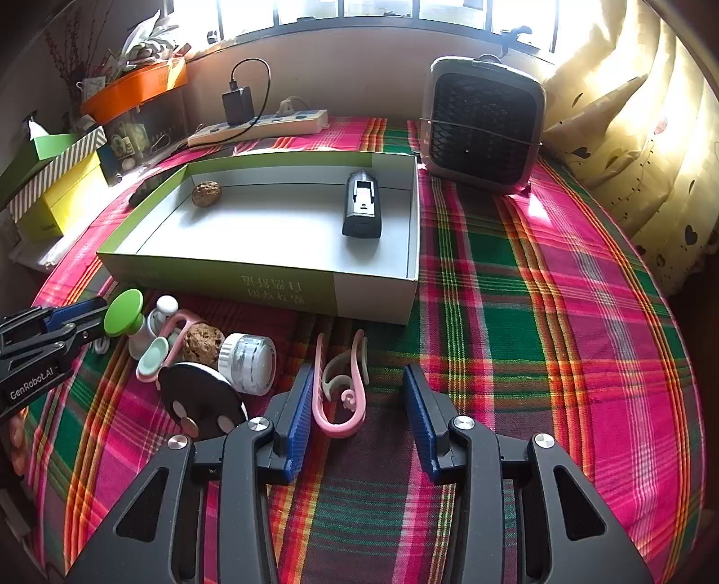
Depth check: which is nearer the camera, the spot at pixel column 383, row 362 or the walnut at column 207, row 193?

the spot at pixel column 383, row 362

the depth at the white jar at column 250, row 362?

~10.6 centimeters

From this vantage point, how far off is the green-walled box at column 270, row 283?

~13.4 centimeters

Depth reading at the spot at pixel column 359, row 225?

~18.1 centimeters

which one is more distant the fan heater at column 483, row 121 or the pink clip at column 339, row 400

the fan heater

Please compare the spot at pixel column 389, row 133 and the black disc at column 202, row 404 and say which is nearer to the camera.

the black disc at column 202, row 404

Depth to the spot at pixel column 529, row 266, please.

~17.7 centimeters

